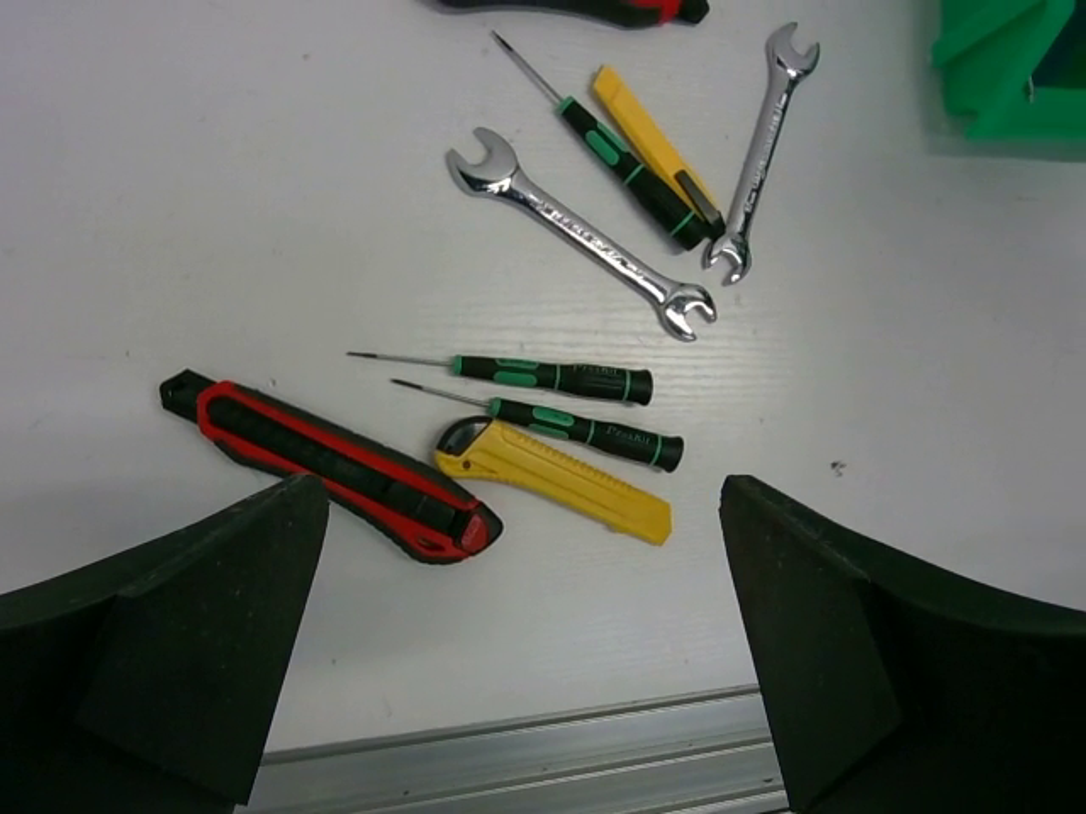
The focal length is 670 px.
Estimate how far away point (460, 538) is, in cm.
30.3
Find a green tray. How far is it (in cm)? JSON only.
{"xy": [1008, 58], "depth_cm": 33.6}
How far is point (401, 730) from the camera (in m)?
0.314
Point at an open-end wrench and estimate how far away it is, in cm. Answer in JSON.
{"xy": [499, 178], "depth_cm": 32.0}
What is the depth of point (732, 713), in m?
0.355
